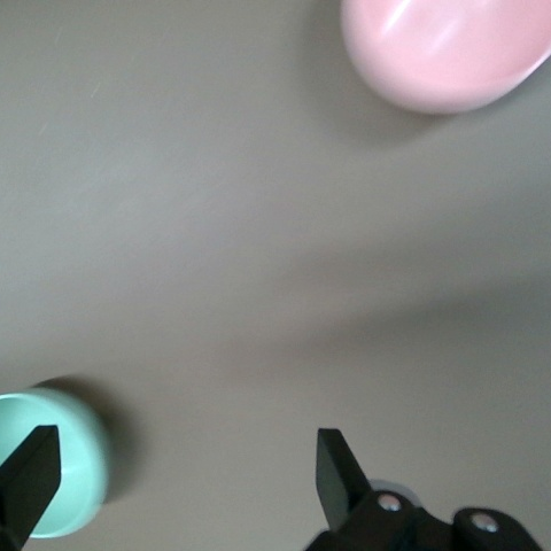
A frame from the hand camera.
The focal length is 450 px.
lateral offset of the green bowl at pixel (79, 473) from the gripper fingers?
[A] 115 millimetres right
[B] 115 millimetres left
[B] 115 millimetres left

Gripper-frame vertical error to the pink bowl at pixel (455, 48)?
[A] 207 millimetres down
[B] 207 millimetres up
[B] 207 millimetres up

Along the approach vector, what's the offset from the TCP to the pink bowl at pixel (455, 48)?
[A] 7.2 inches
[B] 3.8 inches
[A] 7.2 inches

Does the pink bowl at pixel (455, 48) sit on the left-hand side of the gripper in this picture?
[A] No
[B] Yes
[A] No

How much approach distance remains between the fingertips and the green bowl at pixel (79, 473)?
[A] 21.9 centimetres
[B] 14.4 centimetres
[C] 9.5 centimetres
[A] 21.9 centimetres

